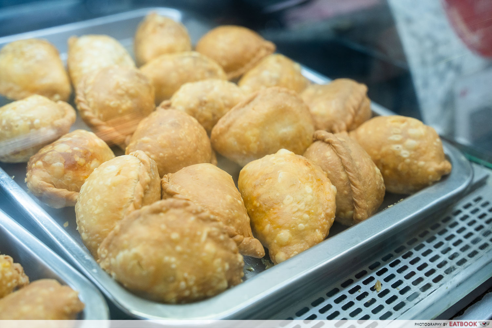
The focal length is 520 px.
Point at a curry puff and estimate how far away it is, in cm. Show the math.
Pixel: (172, 253)
Edges: (101, 245), (243, 262)
Size in pixels = √((243 - 101)² + (262 - 245)²) = 143 px
Physical size ≈ 10.0 cm
Distance from the camera = focal length · physical size / size in pixels = 520 · 10.0 / 143 = 36.4 cm
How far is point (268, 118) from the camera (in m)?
0.485
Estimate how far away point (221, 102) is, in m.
0.518
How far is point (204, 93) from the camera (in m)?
0.517
